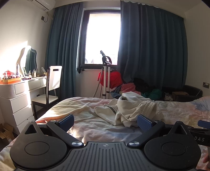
the cream zip-up garment at (129, 109) distance from viewpoint	0.47 m
farther from lens, point (159, 63) or the white chair at (52, 84)	Point (159, 63)
the white chair at (52, 84)–point (30, 52) distance	0.79 m
depth at point (56, 66)	1.25 m
point (104, 22) or point (30, 52) farther away	Point (104, 22)
distance from camera to point (57, 22)	1.55 m
point (37, 58) range from camera	1.48 m
